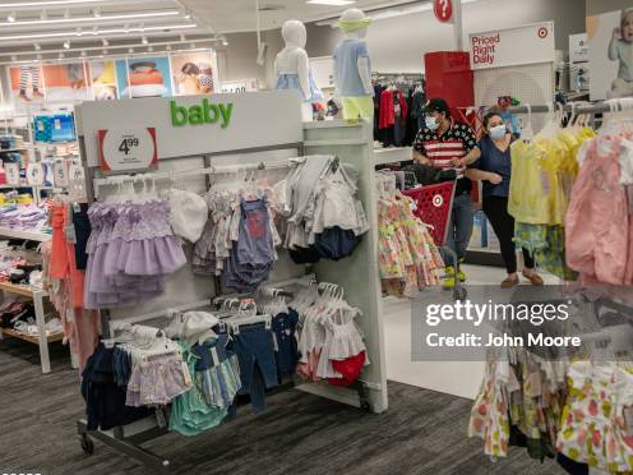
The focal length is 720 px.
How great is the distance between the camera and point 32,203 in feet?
22.1

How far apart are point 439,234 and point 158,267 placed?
2.69 meters

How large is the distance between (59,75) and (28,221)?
11.5 meters

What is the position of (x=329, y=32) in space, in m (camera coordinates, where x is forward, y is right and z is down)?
(17.43, 0.33, -4.98)

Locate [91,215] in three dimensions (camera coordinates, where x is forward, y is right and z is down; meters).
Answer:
(3.56, -1.10, -0.11)

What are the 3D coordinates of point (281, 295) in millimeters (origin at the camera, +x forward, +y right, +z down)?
(4319, -210, 349)

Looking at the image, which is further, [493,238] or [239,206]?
[493,238]

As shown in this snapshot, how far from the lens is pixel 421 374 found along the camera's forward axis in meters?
4.77

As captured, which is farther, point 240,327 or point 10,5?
point 10,5

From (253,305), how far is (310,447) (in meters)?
0.83

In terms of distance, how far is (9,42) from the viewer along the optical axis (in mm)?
16059

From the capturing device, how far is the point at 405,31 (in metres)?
15.4

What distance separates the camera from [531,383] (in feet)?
7.97

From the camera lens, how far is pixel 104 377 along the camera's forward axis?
355 centimetres

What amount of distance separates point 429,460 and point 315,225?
1.36 meters

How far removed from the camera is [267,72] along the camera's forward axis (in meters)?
19.2

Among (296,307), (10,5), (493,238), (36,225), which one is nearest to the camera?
(296,307)

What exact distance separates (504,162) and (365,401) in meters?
2.92

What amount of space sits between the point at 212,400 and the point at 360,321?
42.4 inches

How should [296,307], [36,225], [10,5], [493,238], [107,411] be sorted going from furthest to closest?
1. [10,5]
2. [493,238]
3. [36,225]
4. [296,307]
5. [107,411]

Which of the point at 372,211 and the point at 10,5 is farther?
the point at 10,5

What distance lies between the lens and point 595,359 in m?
2.38

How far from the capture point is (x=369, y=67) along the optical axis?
5222mm
